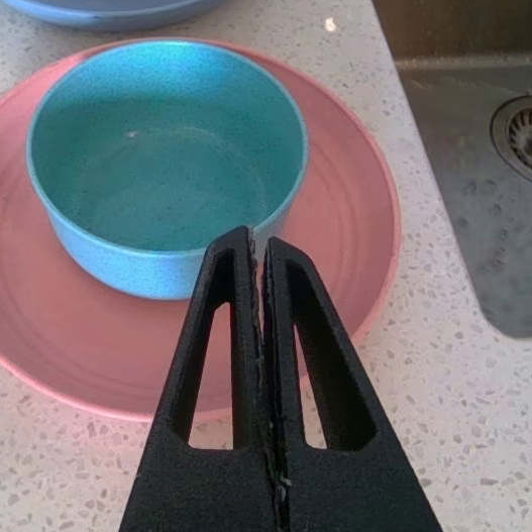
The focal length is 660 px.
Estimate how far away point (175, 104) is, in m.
0.316
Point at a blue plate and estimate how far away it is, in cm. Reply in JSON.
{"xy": [151, 2], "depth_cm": 38.1}
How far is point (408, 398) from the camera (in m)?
0.281
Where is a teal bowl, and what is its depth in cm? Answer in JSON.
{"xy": [170, 128], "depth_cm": 31.9}
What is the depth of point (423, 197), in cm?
32.9
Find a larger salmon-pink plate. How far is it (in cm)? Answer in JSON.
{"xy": [76, 335], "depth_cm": 28.1}
